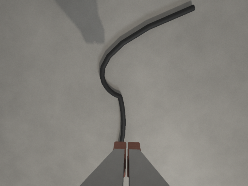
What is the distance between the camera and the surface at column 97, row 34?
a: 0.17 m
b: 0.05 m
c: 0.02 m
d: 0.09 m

a

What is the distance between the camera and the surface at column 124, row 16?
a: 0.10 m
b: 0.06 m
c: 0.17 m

c

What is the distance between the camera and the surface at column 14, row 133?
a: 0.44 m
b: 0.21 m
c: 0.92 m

b

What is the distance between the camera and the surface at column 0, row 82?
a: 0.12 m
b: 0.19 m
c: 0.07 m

b

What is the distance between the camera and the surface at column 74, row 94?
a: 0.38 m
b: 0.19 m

b

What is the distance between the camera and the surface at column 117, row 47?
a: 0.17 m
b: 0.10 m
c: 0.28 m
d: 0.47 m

a

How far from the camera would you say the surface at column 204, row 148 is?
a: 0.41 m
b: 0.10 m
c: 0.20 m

c

